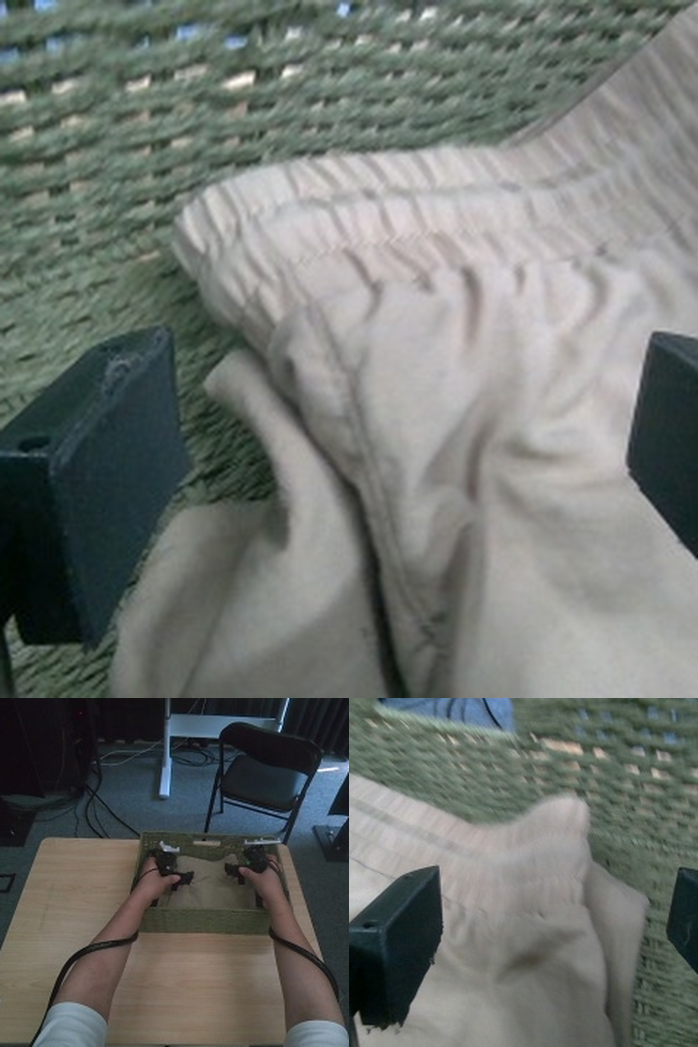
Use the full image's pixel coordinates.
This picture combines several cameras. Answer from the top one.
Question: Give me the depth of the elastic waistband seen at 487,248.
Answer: 148 mm.

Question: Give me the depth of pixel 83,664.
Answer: 128 mm.

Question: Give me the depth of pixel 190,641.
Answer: 133 mm.

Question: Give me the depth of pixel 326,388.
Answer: 109 mm.

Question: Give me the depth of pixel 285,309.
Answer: 121 mm.

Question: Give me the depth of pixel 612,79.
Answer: 187 mm.

